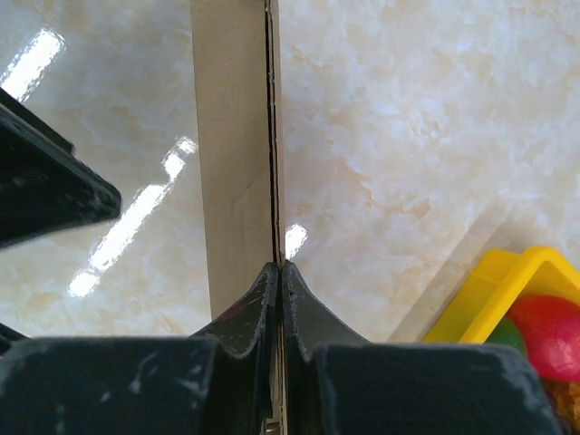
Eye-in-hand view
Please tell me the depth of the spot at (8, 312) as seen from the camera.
Roughly 26.1 centimeters.
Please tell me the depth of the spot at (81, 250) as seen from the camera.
Roughly 26.6 centimeters.
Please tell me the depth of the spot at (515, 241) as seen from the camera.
Roughly 35.8 centimeters.
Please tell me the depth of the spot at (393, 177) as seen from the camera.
Roughly 31.5 centimeters.
